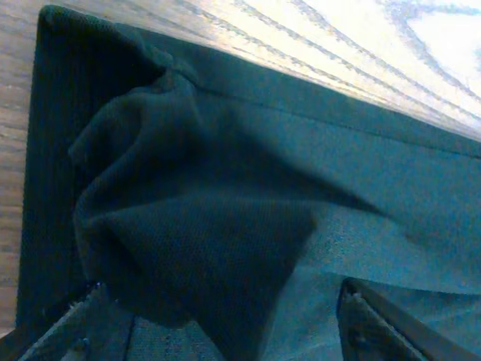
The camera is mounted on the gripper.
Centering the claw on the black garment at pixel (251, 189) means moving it 0.016 m right and 0.006 m up.
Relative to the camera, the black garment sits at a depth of 0.144 m.
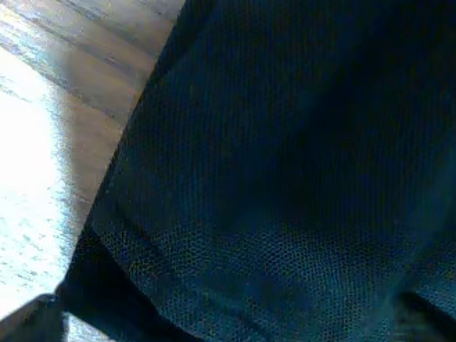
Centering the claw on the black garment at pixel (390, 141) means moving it 0.033 m right and 0.038 m up.
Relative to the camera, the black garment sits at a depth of 0.085 m.
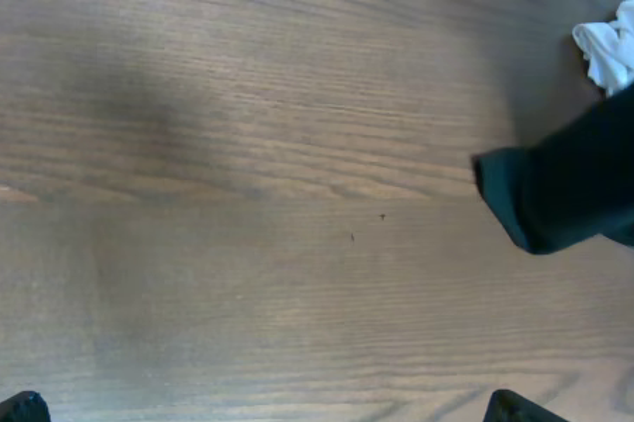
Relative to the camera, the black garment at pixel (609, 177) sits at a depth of 0.380 m.
